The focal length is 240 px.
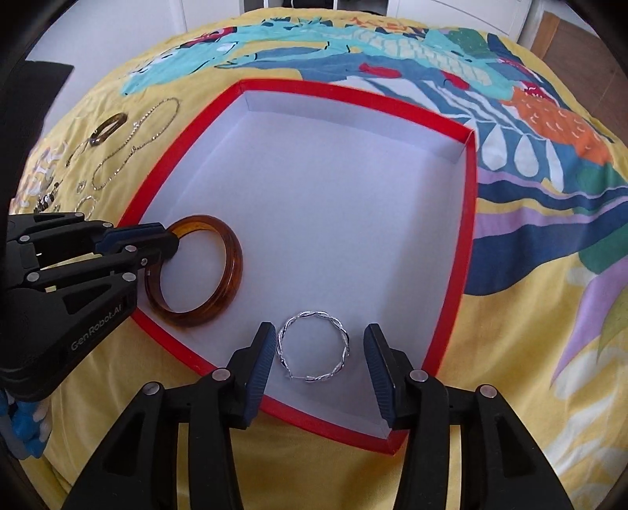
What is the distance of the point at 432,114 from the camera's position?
0.459 ft

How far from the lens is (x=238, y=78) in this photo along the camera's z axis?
23.6cm

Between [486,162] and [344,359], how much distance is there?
222 mm

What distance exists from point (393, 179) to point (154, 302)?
0.18m

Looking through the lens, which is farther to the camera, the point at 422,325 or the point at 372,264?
the point at 372,264

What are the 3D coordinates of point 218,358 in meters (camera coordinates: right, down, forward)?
(-0.057, 0.051, 0.121)

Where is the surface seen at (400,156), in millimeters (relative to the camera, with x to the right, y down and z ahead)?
(65, -90, 173)

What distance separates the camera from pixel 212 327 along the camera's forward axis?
0.13 meters

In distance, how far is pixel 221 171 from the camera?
0.17 m

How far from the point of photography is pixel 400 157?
0.17 meters

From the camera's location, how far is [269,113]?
0.19 metres

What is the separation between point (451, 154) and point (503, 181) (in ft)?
0.22

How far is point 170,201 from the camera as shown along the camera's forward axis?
15.6 centimetres

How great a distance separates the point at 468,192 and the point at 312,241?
0.347ft

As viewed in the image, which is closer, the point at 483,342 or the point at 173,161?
the point at 483,342

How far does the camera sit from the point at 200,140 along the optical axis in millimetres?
161
